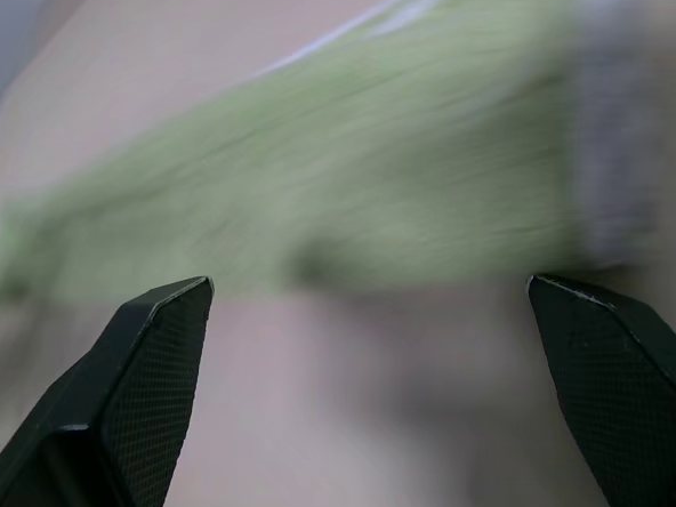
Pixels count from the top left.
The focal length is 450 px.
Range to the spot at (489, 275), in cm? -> 9.9 cm
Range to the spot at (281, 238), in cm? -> 13.8 cm
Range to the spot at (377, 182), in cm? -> 11.9 cm
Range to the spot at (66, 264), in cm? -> 25.3 cm
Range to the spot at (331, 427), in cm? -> 11.3 cm
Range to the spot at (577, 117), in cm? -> 9.1 cm
